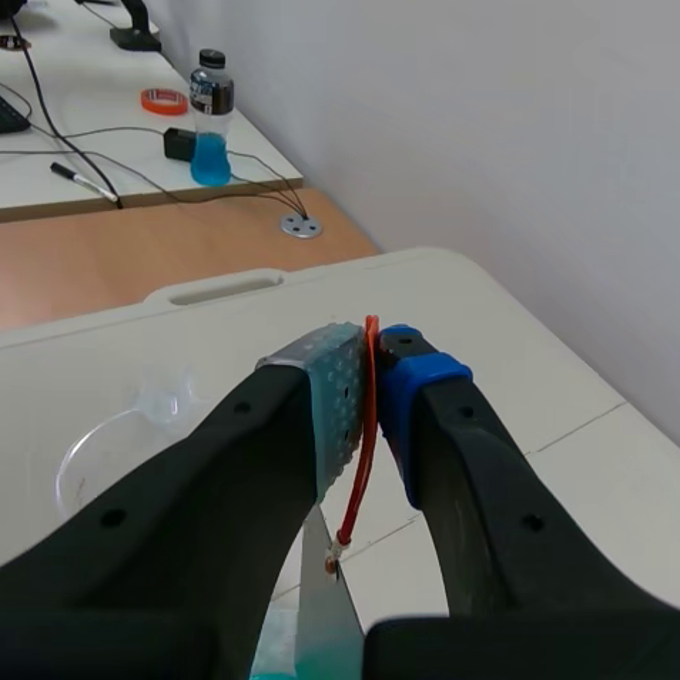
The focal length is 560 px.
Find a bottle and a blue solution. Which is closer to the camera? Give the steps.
Bottle: pixel (211, 84), depth: about 88.2 cm
Blue solution: pixel (211, 170), depth: about 98.9 cm
Depths: 88.2 < 98.9
Answer: bottle
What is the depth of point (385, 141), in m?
0.899
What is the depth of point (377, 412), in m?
0.127
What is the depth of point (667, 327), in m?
0.614
